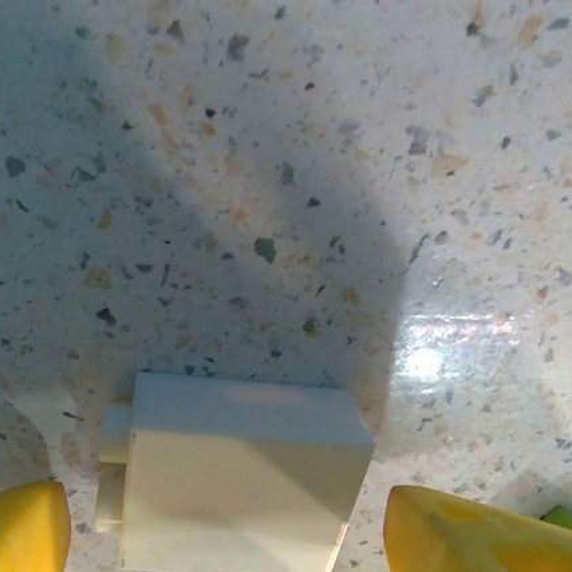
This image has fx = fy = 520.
gripper-frame offset to the cream-white lego at (245, 469)? No need to be exact.
Answer: right by 3 mm, up by 15 mm, back by 5 mm
